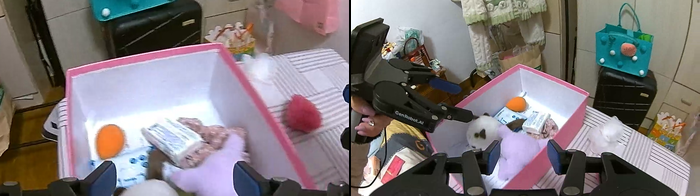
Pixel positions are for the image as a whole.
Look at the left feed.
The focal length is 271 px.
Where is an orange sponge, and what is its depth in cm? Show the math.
Pixel: (110, 141)
Opposite edges: (95, 142), (124, 142)
Size in pixels = 124 - 95 = 29 px
Real size ≈ 3.7 cm
Depth = focal length × real size / size in pixels = 271 × 3.7 / 29 = 34.6 cm
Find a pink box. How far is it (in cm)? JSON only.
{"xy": [259, 111], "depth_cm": 28.5}
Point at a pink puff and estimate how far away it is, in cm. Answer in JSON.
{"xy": [303, 117], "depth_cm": 36.5}
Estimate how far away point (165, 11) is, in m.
0.90
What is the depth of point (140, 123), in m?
0.39
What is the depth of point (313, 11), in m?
0.91
